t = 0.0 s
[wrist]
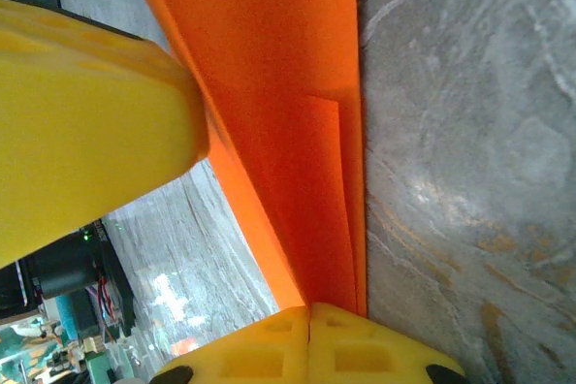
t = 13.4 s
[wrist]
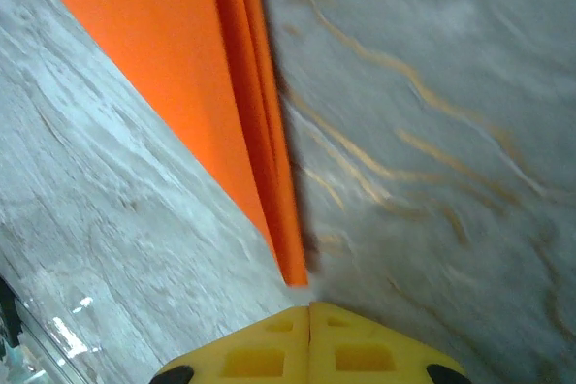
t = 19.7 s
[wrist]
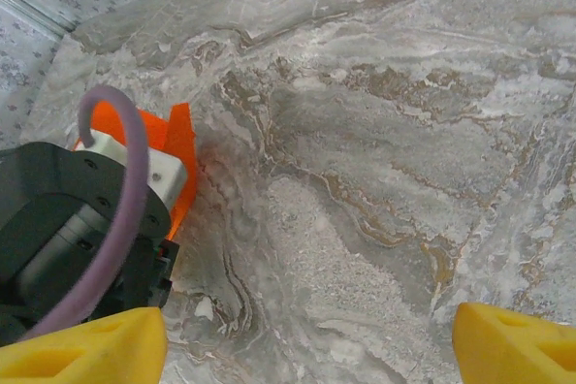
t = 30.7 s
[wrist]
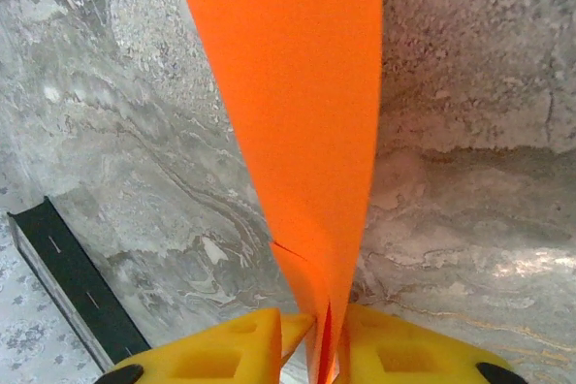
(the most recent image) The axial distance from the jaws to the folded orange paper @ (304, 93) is 0.041m.
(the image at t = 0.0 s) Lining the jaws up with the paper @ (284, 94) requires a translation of 0.005m to the left and 0.054m up.
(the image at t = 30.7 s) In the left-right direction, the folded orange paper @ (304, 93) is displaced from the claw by 0.001m to the left.
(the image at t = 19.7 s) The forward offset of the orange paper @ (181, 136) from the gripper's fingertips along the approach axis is 0.314m.
